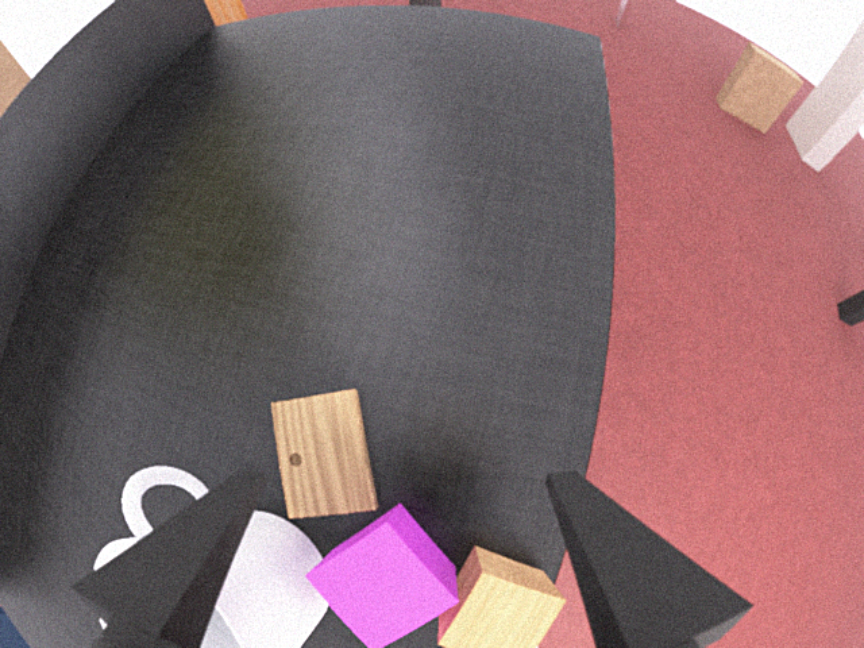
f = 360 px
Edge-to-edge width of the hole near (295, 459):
0.9 cm
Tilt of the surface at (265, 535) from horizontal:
89 deg
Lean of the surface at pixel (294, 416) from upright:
90 deg
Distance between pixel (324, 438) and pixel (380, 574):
9.0 cm
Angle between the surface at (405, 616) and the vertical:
90 deg
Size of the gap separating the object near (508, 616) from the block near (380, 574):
0.4 cm
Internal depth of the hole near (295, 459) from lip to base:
0.5 cm
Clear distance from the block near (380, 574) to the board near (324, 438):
0.6 cm
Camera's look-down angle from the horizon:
72 deg
